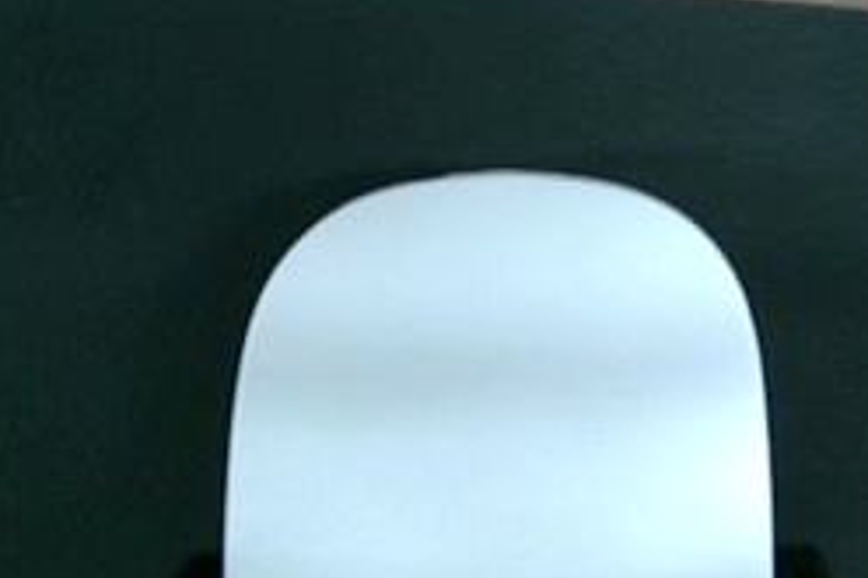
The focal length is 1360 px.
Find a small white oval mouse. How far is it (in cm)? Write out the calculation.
Location: (498, 523)
Opposite edges: (225, 548), (771, 548)
Size in pixels = 771 − 225 = 546 px
Actual size ≈ 6.0 cm
Distance = focal length × actual size ÷ size in pixels = 1360 × 6.0 ÷ 546 = 14.9 cm
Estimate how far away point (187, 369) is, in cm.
17.5
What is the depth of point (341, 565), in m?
0.150
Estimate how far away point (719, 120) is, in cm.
17.7
